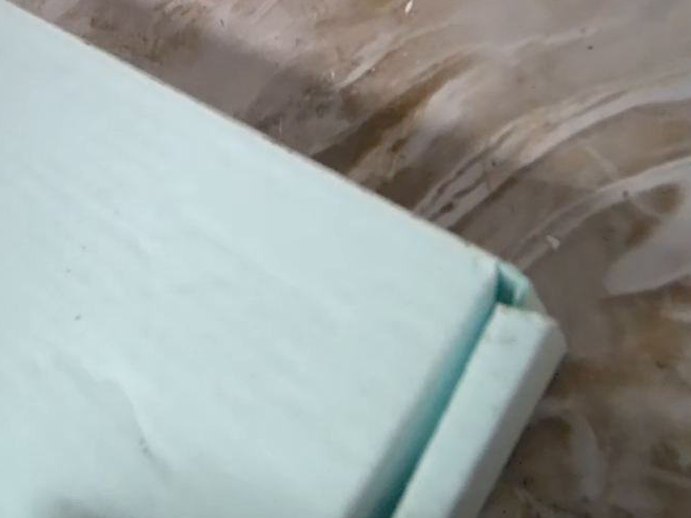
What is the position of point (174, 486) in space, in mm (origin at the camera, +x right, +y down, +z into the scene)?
(-24, 29, 98)

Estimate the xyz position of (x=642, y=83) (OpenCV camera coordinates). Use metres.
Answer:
(0.056, -0.032, 0.139)

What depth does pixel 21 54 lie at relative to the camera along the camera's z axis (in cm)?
14.3

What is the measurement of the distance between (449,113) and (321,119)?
30 mm

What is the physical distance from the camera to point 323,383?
0.097m

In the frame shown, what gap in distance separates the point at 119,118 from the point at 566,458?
0.317ft

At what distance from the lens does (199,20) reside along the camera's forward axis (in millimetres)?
187

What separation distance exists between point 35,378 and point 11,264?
22mm

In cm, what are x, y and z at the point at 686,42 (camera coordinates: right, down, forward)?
(6.4, -3.9, 13.7)

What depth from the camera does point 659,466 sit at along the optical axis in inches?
4.87

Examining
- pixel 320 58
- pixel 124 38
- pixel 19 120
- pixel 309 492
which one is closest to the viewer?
pixel 309 492

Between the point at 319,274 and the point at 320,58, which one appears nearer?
the point at 319,274

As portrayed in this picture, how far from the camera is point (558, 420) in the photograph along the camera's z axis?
131 mm

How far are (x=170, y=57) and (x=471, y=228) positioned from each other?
9.7 centimetres

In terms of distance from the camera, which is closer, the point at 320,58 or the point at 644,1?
the point at 644,1

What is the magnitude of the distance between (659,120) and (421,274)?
0.066 meters

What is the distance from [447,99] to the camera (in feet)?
0.502

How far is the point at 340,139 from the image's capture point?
0.161 metres

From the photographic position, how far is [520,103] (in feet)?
0.481

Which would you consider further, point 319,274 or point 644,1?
point 644,1

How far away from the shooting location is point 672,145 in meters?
0.134

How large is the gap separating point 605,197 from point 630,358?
0.091ft

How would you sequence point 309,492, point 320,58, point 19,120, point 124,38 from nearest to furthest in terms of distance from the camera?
point 309,492 < point 19,120 < point 320,58 < point 124,38
